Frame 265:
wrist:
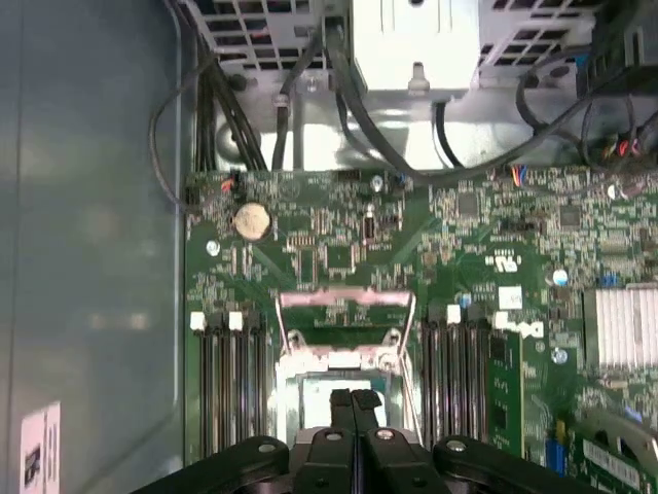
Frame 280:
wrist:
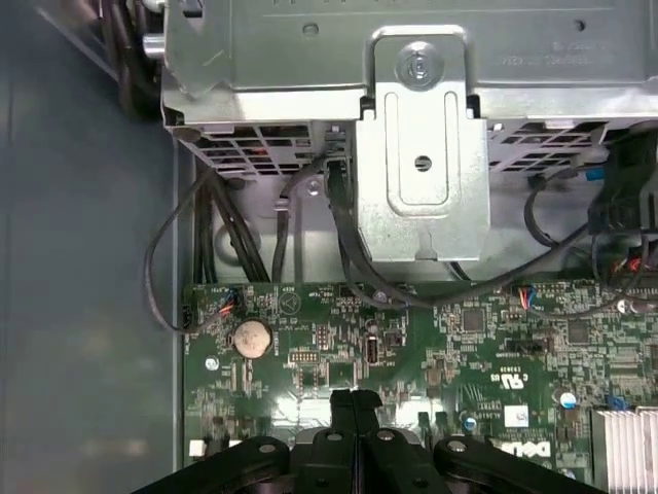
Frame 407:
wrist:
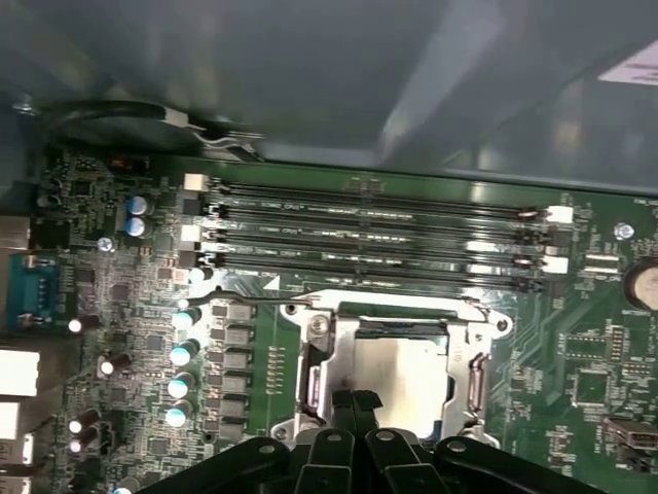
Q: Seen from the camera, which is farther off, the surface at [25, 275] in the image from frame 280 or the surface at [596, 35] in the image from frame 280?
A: Farther: the surface at [596, 35] in the image from frame 280
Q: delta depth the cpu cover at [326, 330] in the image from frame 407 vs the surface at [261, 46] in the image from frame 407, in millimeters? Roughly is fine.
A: Just about 92 millimeters.
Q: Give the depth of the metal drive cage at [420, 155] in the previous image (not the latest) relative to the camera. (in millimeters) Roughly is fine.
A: Its depth is about 150 millimeters.
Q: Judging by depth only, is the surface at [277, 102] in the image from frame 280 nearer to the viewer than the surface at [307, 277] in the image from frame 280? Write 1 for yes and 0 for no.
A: 1
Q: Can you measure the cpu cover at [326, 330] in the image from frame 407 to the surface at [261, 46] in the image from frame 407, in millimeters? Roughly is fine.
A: 120 millimeters or so.
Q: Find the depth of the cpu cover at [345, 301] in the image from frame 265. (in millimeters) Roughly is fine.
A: Somewhere near 231 millimeters.
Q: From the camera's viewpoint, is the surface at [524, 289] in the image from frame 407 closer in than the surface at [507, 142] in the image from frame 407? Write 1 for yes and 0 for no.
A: 0
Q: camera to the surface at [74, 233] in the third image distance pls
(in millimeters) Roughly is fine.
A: About 176 millimeters.
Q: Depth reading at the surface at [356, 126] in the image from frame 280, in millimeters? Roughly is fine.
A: Depth: 151 millimeters.
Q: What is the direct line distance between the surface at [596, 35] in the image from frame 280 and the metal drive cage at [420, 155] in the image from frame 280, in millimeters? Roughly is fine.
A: It's about 80 millimeters.
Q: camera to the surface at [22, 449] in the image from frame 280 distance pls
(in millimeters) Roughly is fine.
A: 112 millimeters or so.
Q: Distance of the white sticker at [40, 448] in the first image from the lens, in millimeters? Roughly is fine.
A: It's roughly 122 millimeters from the lens.
